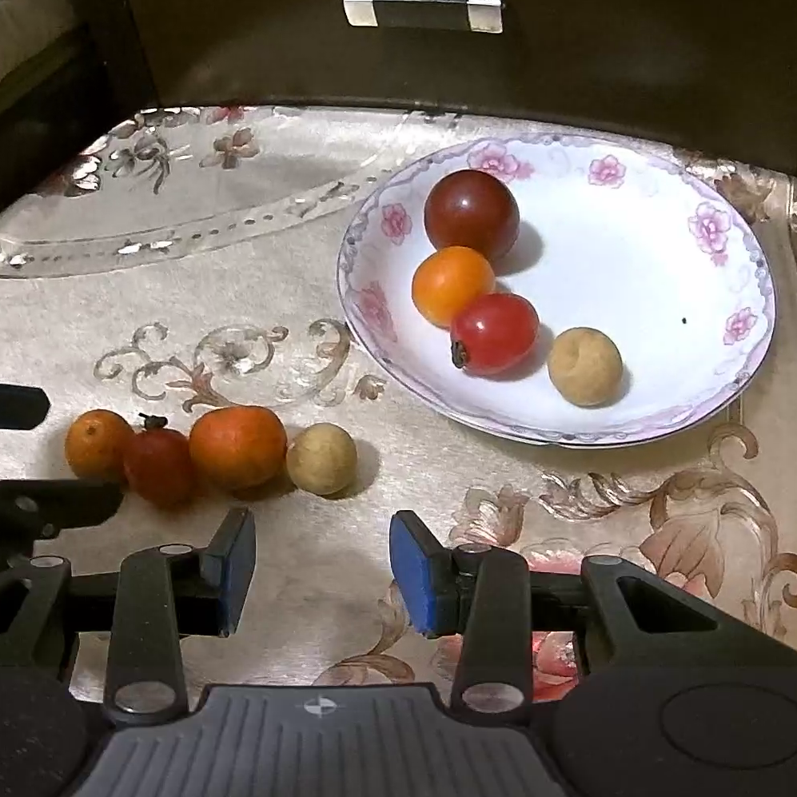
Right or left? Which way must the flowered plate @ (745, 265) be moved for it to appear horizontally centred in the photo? left
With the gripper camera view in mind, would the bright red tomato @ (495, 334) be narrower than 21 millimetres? no
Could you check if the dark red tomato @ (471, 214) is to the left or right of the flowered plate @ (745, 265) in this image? left
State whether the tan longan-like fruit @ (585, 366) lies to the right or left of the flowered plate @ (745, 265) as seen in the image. left
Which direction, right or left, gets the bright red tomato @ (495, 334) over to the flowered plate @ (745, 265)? right
